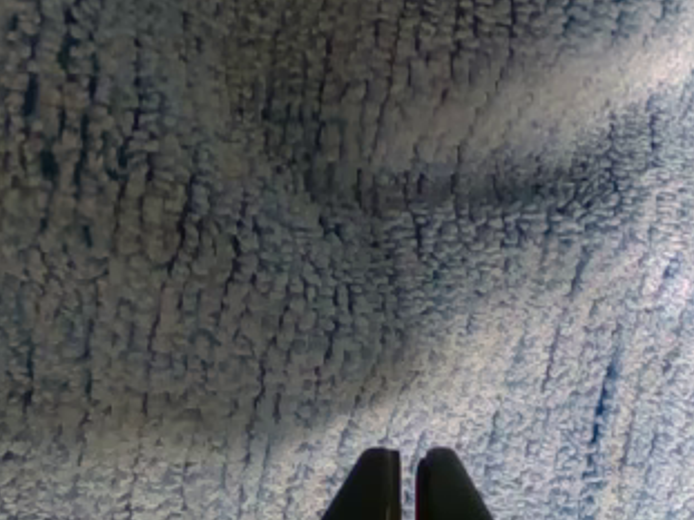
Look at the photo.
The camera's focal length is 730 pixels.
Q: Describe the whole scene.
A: A looped, towel-like fabric in bluish grey fills the view, with soft folds running across it. The lower right is brightly lit while the upper left is in shadow. Two dark gripper tips poke in from the bottom edge.
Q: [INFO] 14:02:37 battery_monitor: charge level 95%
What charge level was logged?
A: 95%
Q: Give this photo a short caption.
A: Gripper over rumpled blue-grey fabric
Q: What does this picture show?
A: It shows a close-up of a textured, bluish-grey fabric like terry cloth, with two dark gripper tips at the bottom edge.
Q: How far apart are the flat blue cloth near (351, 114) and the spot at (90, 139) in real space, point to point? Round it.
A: approximately 3cm
